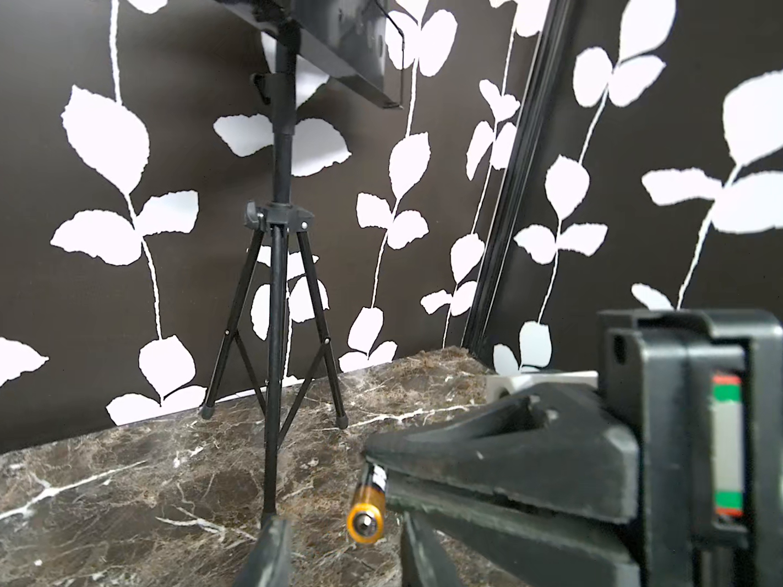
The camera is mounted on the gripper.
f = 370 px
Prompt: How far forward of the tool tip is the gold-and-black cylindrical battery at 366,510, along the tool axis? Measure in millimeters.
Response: 14

